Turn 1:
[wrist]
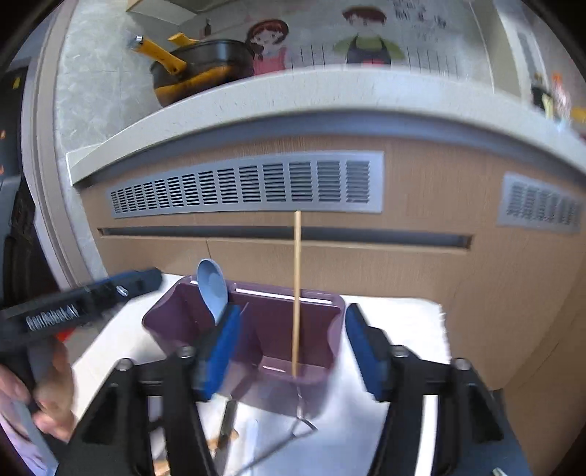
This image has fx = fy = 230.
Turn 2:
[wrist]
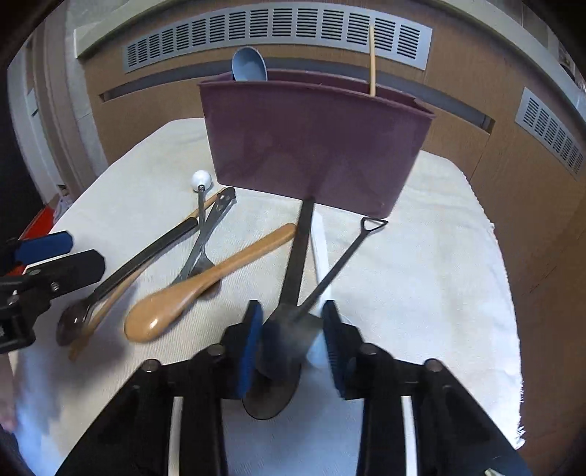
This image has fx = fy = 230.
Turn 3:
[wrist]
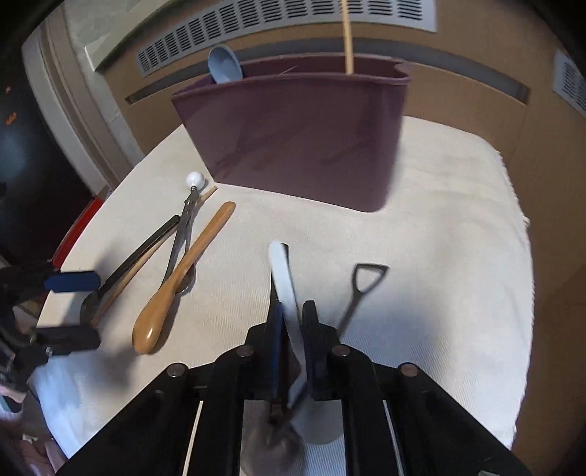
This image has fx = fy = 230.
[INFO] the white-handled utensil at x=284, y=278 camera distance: 0.142 meters.
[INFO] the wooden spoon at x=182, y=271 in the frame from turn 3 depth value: 0.154 meters.
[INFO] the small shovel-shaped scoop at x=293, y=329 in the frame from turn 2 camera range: 0.109 meters.
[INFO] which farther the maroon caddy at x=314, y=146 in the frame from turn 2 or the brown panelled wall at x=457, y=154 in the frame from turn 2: The brown panelled wall.
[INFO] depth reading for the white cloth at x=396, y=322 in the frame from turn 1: 0.280 meters.
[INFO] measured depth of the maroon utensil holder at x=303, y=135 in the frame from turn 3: 0.129 meters.
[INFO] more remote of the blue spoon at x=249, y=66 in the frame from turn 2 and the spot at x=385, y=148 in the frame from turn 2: The blue spoon at x=249, y=66 in the frame from turn 2.
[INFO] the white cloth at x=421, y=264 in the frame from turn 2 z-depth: 0.158 meters.
